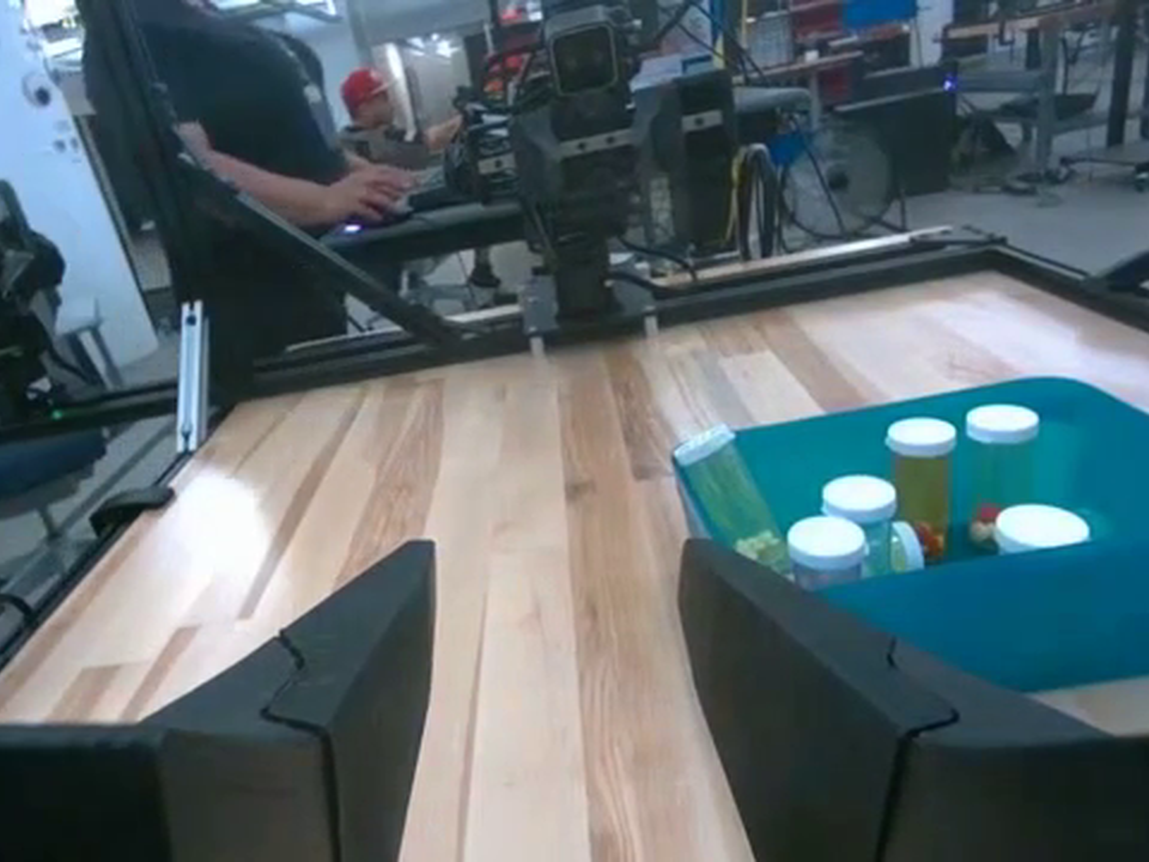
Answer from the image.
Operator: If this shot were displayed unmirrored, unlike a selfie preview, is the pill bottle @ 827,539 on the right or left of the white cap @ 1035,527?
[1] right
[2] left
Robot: 2
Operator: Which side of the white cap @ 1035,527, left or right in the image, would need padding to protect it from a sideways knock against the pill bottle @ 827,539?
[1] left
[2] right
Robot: 1
